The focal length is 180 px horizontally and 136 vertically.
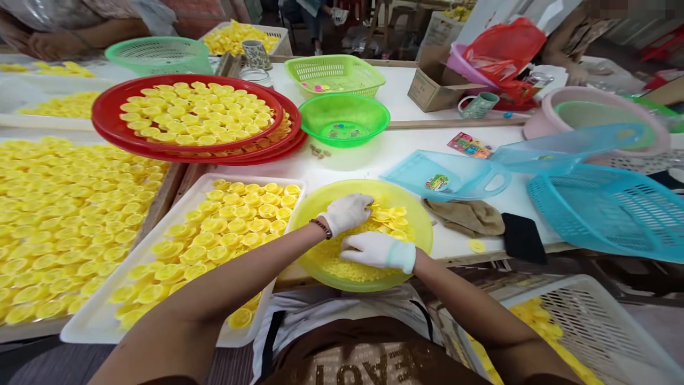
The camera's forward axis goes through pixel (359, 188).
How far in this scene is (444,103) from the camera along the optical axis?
0.703m

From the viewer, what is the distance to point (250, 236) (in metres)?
0.352

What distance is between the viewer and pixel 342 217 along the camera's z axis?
0.301 meters

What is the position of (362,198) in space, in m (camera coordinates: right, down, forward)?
(0.005, 0.026, 0.347)

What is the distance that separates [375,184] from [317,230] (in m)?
0.200

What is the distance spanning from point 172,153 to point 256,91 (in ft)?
0.997

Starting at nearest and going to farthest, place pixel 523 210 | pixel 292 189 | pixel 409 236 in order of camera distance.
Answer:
pixel 409 236, pixel 292 189, pixel 523 210

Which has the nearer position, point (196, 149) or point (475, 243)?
point (196, 149)

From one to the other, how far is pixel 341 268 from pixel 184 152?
479 mm

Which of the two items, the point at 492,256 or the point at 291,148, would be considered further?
the point at 291,148

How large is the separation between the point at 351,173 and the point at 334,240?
0.851ft

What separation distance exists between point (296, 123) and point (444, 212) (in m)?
0.515

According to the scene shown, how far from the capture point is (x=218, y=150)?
0.397m

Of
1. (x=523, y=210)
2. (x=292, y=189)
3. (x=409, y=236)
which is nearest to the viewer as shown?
(x=409, y=236)

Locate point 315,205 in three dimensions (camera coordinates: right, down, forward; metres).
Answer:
(-0.094, 0.048, 0.380)

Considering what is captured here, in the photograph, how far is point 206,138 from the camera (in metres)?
0.380

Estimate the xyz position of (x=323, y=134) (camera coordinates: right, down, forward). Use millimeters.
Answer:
(-126, -256, 619)

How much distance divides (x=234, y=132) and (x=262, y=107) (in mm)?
133

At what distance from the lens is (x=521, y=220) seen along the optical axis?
1.582 ft

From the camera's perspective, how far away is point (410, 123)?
664 mm

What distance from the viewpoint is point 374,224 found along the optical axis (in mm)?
411

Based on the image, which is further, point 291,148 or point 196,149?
point 291,148

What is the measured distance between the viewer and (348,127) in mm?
637
